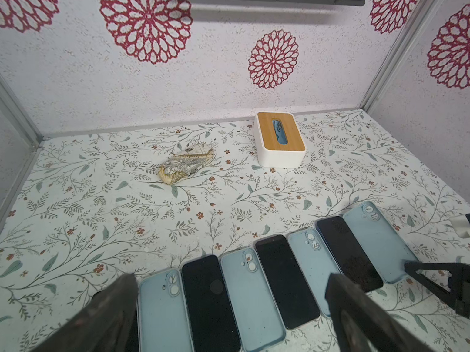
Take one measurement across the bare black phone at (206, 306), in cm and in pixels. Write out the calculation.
Physical size ≈ 7.1 cm
Edge pixels: (188, 310), (229, 302)
Size in the image = √((229 − 188)² + (310 − 302)²) = 42 px
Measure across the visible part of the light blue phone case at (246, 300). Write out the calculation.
Physical size ≈ 7.4 cm
Edge pixels: (231, 305), (271, 293)
Size in the image = √((271 − 231)² + (305 − 293)²) = 42 px
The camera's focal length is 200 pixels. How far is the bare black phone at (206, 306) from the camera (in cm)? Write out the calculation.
Depth = focal length × physical size ÷ size in the image = 200 × 7.1 ÷ 42 = 33.8 cm
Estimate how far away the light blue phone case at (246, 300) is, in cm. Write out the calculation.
Depth = focal length × physical size ÷ size in the image = 200 × 7.4 ÷ 42 = 35.2 cm
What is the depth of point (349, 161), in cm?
62.3
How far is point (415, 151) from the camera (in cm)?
72.5
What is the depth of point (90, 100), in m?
0.588
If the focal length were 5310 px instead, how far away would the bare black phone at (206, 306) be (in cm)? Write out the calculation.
Depth = focal length × physical size ÷ size in the image = 5310 × 7.1 ÷ 42 = 897.6 cm
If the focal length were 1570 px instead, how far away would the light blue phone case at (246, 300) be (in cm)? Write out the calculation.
Depth = focal length × physical size ÷ size in the image = 1570 × 7.4 ÷ 42 = 276.6 cm
